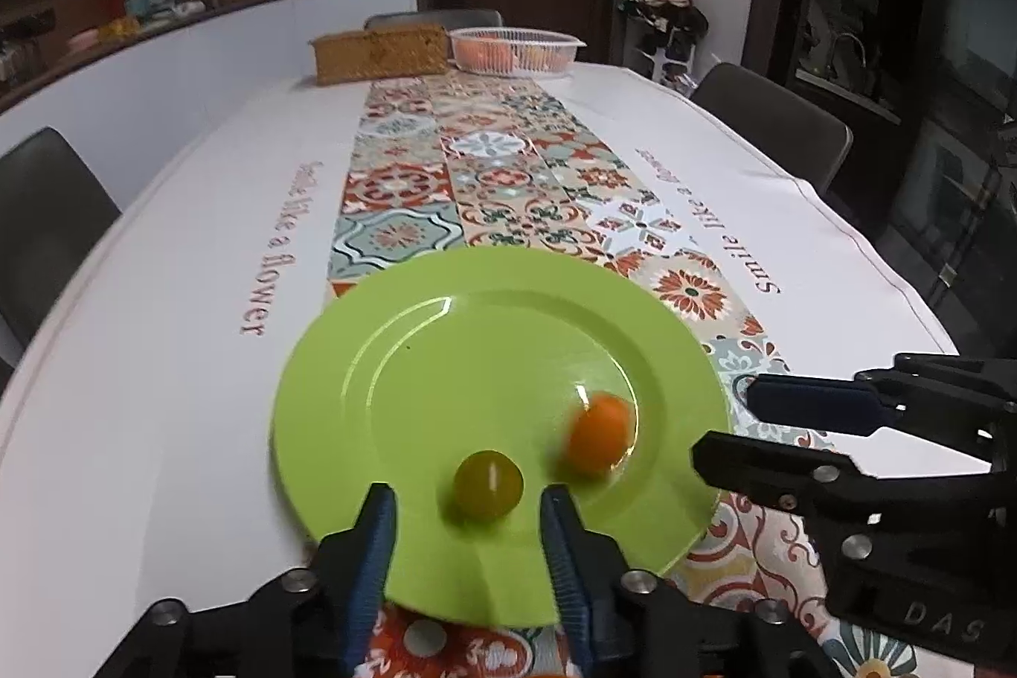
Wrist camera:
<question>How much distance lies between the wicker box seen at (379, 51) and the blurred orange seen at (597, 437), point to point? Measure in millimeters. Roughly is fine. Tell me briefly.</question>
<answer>Approximately 831 millimetres.</answer>
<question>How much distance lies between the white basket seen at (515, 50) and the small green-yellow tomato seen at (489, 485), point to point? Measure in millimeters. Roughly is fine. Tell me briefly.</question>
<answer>Approximately 801 millimetres.</answer>
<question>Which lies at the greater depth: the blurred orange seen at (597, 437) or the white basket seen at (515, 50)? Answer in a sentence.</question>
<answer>The white basket sits farther back.</answer>
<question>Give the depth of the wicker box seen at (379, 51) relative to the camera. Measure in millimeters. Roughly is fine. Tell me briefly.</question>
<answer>Estimated at 678 millimetres.</answer>
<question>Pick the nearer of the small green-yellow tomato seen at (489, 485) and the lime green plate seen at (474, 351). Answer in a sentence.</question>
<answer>The small green-yellow tomato is closest.</answer>
